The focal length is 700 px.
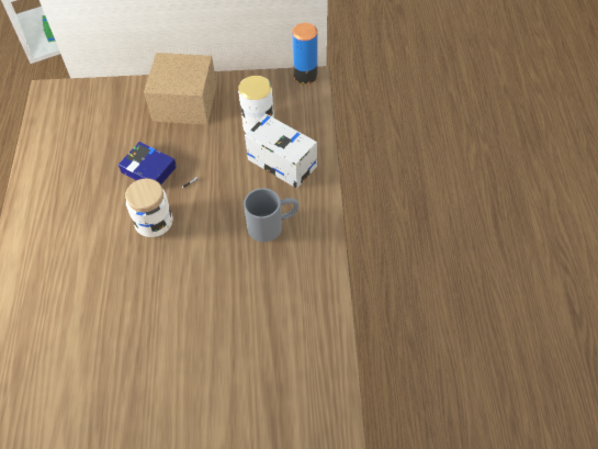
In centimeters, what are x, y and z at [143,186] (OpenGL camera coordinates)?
(-28.7, 7.1, -128.6)

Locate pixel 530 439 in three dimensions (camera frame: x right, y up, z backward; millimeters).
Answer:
(580, -539, -1762)

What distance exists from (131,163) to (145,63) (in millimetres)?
562

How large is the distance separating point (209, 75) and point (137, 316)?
0.537 metres

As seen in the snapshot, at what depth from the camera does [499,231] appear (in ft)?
6.903

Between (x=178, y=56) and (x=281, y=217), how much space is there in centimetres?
43.7

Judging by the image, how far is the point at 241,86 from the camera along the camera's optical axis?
4.555 feet

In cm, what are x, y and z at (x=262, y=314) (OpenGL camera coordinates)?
(-6.5, -16.0, -124.7)

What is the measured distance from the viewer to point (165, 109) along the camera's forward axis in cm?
146.7

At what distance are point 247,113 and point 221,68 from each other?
536 millimetres

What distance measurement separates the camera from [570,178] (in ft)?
7.240

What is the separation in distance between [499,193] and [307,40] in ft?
3.253

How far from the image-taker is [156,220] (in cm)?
129.5

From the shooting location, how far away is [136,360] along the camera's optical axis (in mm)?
1203

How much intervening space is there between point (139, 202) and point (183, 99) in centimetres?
28.1

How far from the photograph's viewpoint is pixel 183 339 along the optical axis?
4.012ft

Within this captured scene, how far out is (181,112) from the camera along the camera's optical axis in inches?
57.90

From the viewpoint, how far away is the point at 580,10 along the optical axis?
2.634 metres
